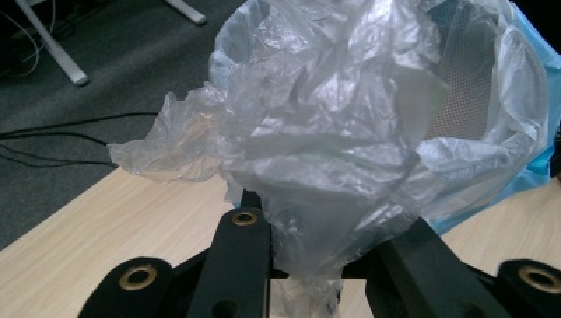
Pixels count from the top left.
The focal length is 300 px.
Input: Where in the image can you see any bunched bag?
Output: <311, 129>
